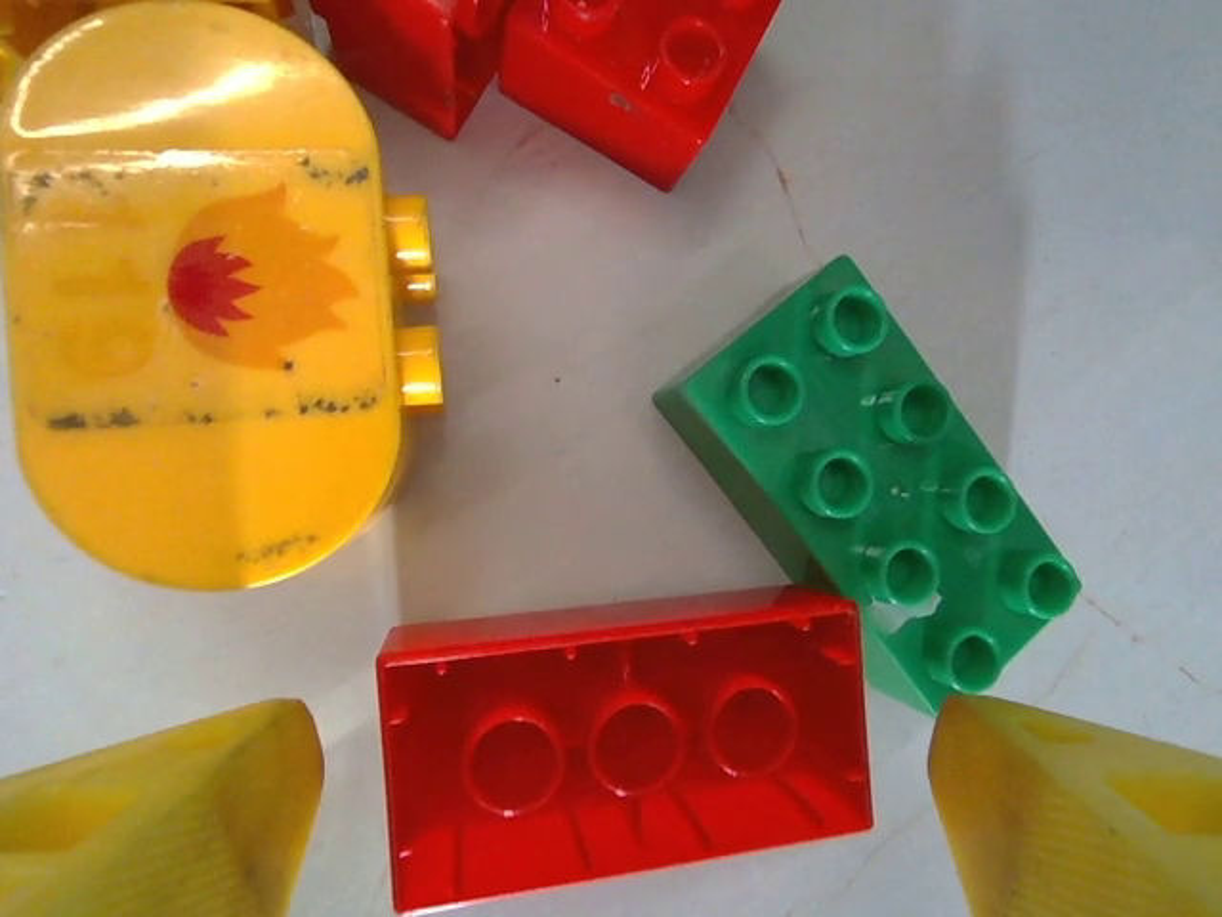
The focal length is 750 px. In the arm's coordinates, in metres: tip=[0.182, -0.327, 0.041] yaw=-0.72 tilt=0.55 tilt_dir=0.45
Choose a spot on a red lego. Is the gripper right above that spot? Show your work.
Red lego: pixel (608, 740)
Going straight down, the gripper lands at: (617, 727)
Error right in the picture ≈ -0.002 m
Error up in the picture ≈ -0.001 m
Picture right, in the arm's axes = (cos(yaw), sin(yaw)) = (cos(-0.72), sin(-0.72)) = (0.752, -0.659)
Picture up, in the arm's axes = (-sin(yaw), cos(yaw)) = (0.659, 0.752)
Move = error right * picture right + error up * picture up = -0.002 * (0.752, -0.659) + (-0.001) * (0.659, 0.752) = (-0.002, 0.001) m
Goal = tip + move = (0.182, -0.327) + (-0.002, 0.001) = (0.180, -0.326) m
Distance to move = sqrt((-0.002)^2 + 0.001^2) = 0.002 m
Lined up (within 0.02 m)? 0.002 < 0.02, so yes
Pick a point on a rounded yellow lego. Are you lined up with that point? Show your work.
Rounded yellow lego: pixel (218, 373)
Going straight down, the gripper lands at: (617, 727)
Error right in the picture ≈ -0.045 m
Error up in the picture ≈ 0.044 m
Picture right, in the arm's axes = (cos(yaw), sin(yaw)) = (cos(-0.72), sin(-0.72)) = (0.752, -0.659)
Picture up, in the arm's axes = (-sin(yaw), cos(yaw)) = (0.659, 0.752)
Move = error right * picture right + error up * picture up = -0.045 * (0.752, -0.659) + 0.044 * (0.659, 0.752) = (-0.005, 0.063) m
Goal = tip + move = (0.182, -0.327) + (-0.005, 0.063) = (0.177, -0.264) m
Distance to move = sqrt((-0.005)^2 + 0.063^2) = 0.063 m
Lined up (within 0.02 m)? 0.063 >= 0.02, so no
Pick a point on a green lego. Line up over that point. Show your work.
Green lego: pixel (821, 421)
Going straight down, the gripper lands at: (617, 727)
Error right in the picture ≈ 0.030 m
Error up in the picture ≈ 0.041 m
Picture right, in the arm's axes = (cos(yaw), sin(yaw)) = (cos(-0.72), sin(-0.72)) = (0.752, -0.659)
Picture up, in the arm's axes = (-sin(yaw), cos(yaw)) = (0.659, 0.752)
Move = error right * picture right + error up * picture up = 0.030 * (0.752, -0.659) + 0.041 * (0.659, 0.752) = (0.050, 0.011) m
Goal = tip + move = (0.182, -0.327) + (0.050, 0.011) = (0.232, -0.316) m
Distance to move = sqrt(0.050^2 + 0.011^2) = 0.051 m
Lined up before the move (within 0.02 m)? 0.051 >= 0.02, so no
